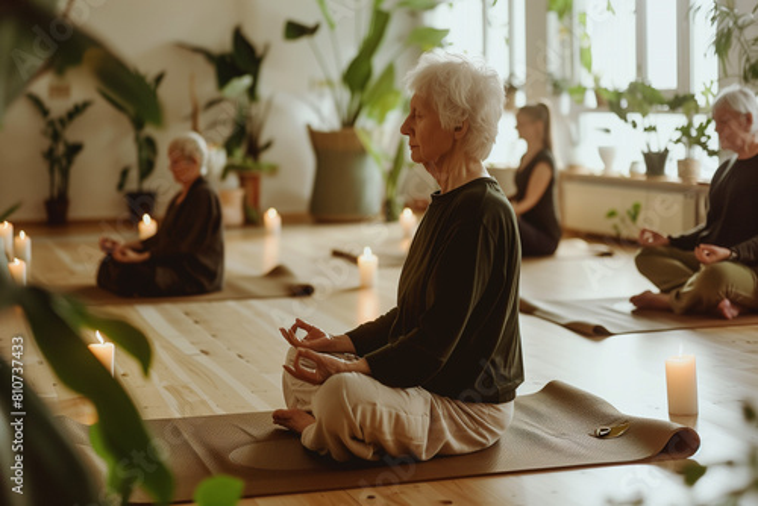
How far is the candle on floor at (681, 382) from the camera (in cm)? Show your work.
Opposite edges: (680, 354), (684, 417)
Real span ≈ 16.3 cm
Span in the image = √((684 − 680)² + (417 − 354)²) = 63 px
Focal length ≈ 1090 px
Distance = focal length × real span / span in the image = 1090 × 16.3 / 63 = 282.0 cm
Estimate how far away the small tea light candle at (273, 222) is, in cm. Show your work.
Opposite edges: (272, 207), (272, 234)
Real span ≈ 17.8 cm
Span in the image = 234 − 207 = 27 px
Distance = focal length × real span / span in the image = 1090 × 17.8 / 27 = 718.6 cm
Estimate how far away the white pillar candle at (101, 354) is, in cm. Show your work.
Opposite edges: (88, 345), (114, 375)
Real span ≈ 11.0 cm
Span in the image = √((114 − 88)² + (375 − 345)²) = 40 px
Distance = focal length × real span / span in the image = 1090 × 11.0 / 40 = 299.8 cm
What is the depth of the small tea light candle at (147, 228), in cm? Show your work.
Opposite edges: (146, 213), (146, 239)
Real span ≈ 13.4 cm
Span in the image = 239 − 213 = 26 px
Distance = focal length × real span / span in the image = 1090 × 13.4 / 26 = 561.8 cm
